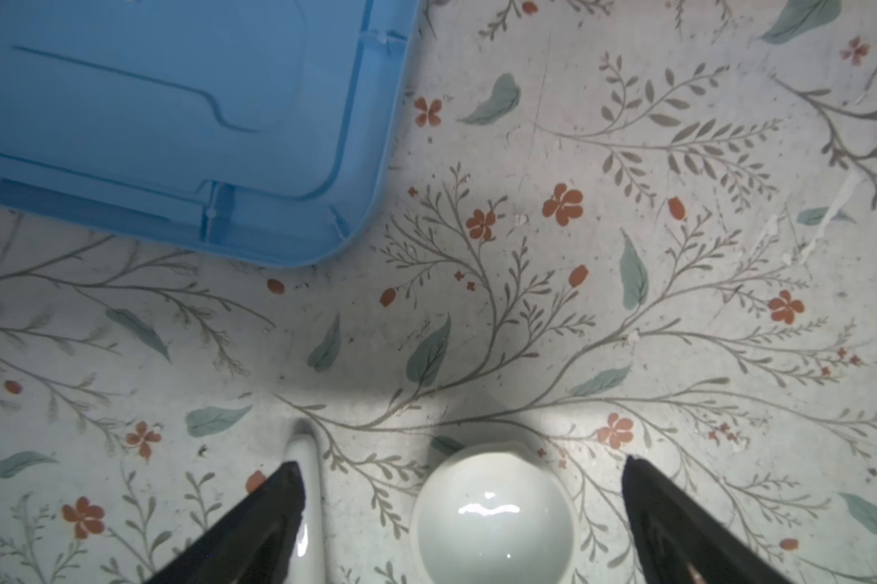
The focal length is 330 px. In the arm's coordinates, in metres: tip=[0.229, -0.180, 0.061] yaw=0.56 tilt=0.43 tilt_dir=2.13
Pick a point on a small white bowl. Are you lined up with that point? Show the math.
Small white bowl: pixel (493, 517)
Going straight down, the gripper lands at: (460, 409)
Error right in the image ≈ 0.013 m
Error up in the image ≈ -0.043 m
Image right, in the arm's axes = (cos(yaw), sin(yaw)) = (cos(0.56), sin(0.56)) = (0.847, 0.531)
Image up, in the arm's axes = (-sin(yaw), cos(yaw)) = (-0.531, 0.847)
Move = error right × image right + error up × image up = 0.013 × (0.847, 0.531) + (-0.043) × (-0.531, 0.847) = (0.034, -0.030) m
Goal = tip + move = (0.229, -0.180) + (0.034, -0.030) = (0.263, -0.210) m
Distance to move = √(0.034² + (-0.030)²) = 0.045 m
Lined up (within 0.02 m)? 0.045 ≥ 0.02, so no
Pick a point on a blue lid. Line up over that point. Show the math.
Blue lid: pixel (171, 127)
Going straight down, the gripper lands at: (460, 409)
Error right in the image ≈ -0.119 m
Error up in the image ≈ 0.113 m
Image right, in the arm's axes = (cos(yaw), sin(yaw)) = (cos(0.56), sin(0.56)) = (0.847, 0.531)
Image up, in the arm's axes = (-sin(yaw), cos(yaw)) = (-0.531, 0.847)
Move = error right × image right + error up × image up = -0.119 × (0.847, 0.531) + 0.113 × (-0.531, 0.847) = (-0.161, 0.033) m
Goal = tip + move = (0.229, -0.180) + (-0.161, 0.033) = (0.068, -0.147) m
Distance to move = √((-0.161)² + 0.033²) = 0.164 m
Already lined up (within 0.02 m)? 0.164 ≥ 0.02, so no
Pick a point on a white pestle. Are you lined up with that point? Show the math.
White pestle: pixel (310, 456)
Going straight down, the gripper lands at: (460, 409)
Error right in the image ≈ -0.065 m
Error up in the image ≈ -0.017 m
Image right, in the arm's axes = (cos(yaw), sin(yaw)) = (cos(0.56), sin(0.56)) = (0.847, 0.531)
Image up, in the arm's axes = (-sin(yaw), cos(yaw)) = (-0.531, 0.847)
Move = error right × image right + error up × image up = -0.065 × (0.847, 0.531) + (-0.017) × (-0.531, 0.847) = (-0.046, -0.049) m
Goal = tip + move = (0.229, -0.180) + (-0.046, -0.049) = (0.183, -0.229) m
Distance to move = √((-0.046)² + (-0.049)²) = 0.067 m
Lined up (within 0.02 m)? 0.067 ≥ 0.02, so no
